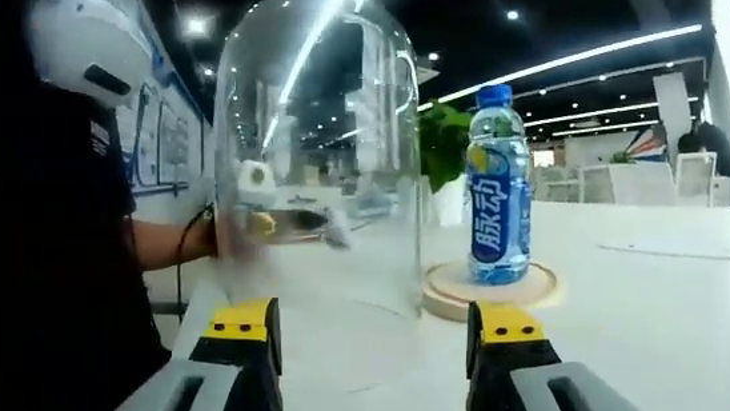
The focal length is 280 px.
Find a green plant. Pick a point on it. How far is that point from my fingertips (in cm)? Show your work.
Where the fingertips would meet: pixel (398, 282), depth ≈ 12.8 cm
Green plant: pixel (444, 146), depth ≈ 63.3 cm
Forward = object depth - fingertip depth = 63.3 - 12.8 = 50.5 cm
Right of the fingertips ≈ 14.7 cm
Down from the fingertips ≈ -10.4 cm
Total distance = √(forward² + right² + down²) = √(50.5² + 14.7² + (-10.4)²) = 53.6 cm
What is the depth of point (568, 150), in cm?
426.8
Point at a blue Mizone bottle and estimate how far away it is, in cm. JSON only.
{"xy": [498, 188], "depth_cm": 25.2}
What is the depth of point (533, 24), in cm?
274.1
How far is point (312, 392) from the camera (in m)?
0.121
